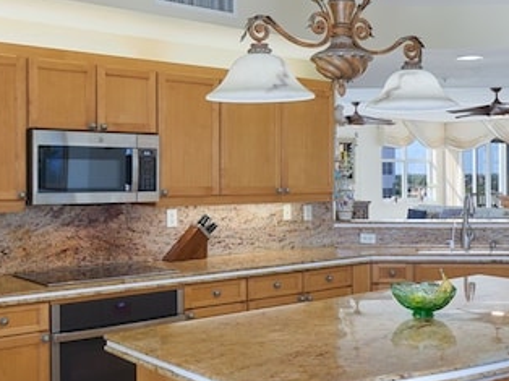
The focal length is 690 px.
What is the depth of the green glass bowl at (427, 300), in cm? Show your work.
Edges: (390, 293), (456, 291)
Real size ~ 24.4 cm
Apparent size = sqrt((456 - 390)**2 + (293 - 291)**2) = 66 px
Distance = focal length * real size / apparent size = 690 * 24.4 / 66 = 255.1 cm
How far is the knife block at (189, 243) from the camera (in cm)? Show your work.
Edges: (164, 256), (207, 256)
Real size ~ 28.6 cm
Apparent size = 207 - 164 = 43 px
Distance = focal length * real size / apparent size = 690 * 28.6 / 43 = 458.9 cm
